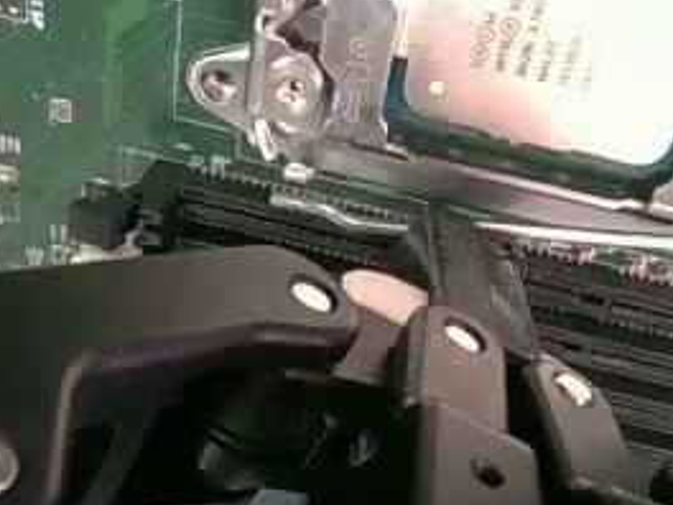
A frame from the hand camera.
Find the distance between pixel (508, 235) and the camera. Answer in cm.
approx. 16.2 centimetres
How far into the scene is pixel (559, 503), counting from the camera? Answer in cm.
approx. 10.3 centimetres
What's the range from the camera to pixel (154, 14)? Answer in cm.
approx. 15.5 centimetres
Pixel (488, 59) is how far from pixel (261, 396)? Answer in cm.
approx. 6.1 centimetres
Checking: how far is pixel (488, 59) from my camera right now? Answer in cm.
approx. 14.0 centimetres
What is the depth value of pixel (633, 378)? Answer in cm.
approx. 17.1 centimetres
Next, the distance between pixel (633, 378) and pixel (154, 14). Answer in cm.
approx. 9.8 centimetres
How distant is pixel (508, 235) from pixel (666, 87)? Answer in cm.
approx. 3.6 centimetres
